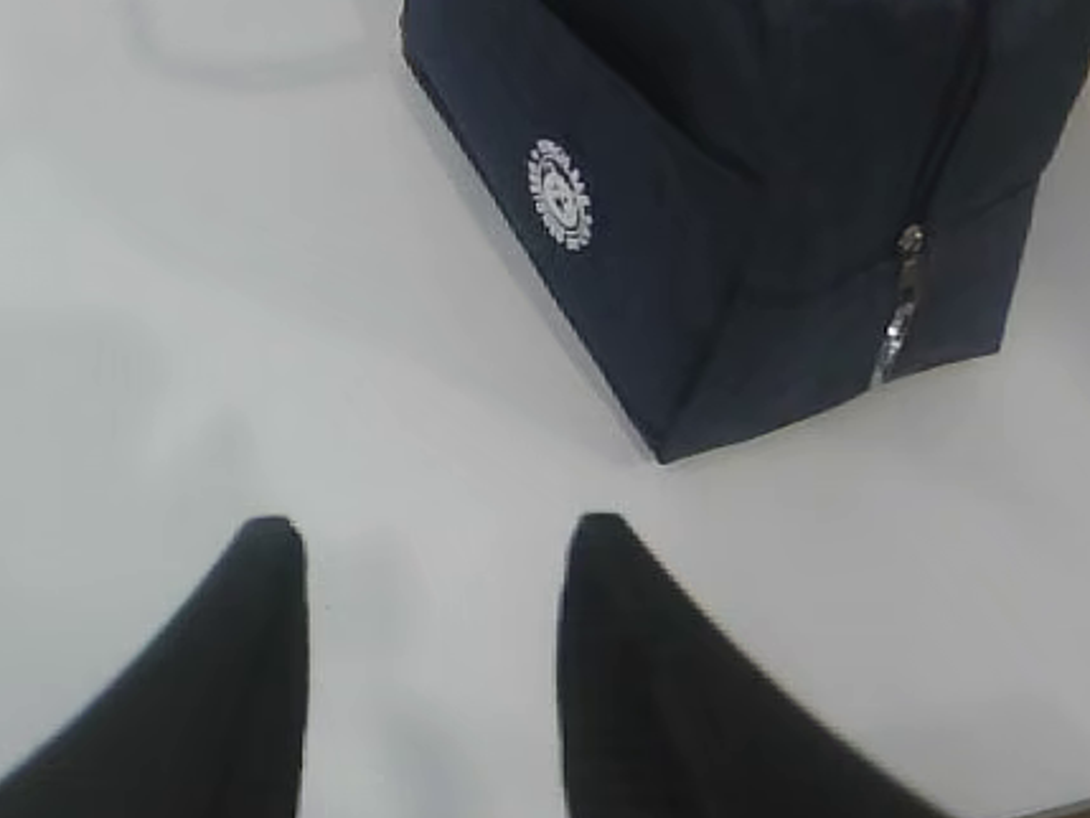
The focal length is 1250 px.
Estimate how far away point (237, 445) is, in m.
0.404
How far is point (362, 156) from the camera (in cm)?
47.7
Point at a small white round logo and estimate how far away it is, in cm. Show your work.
Location: (562, 196)
Opposite edges: (539, 143), (581, 250)
Size in pixels = √((581 − 539)² + (250 − 143)²) = 115 px
Real size ≈ 3.5 cm
Depth = focal length × real size ÷ size in pixels = 1250 × 3.5 ÷ 115 = 38.0 cm
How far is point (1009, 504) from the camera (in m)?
0.377
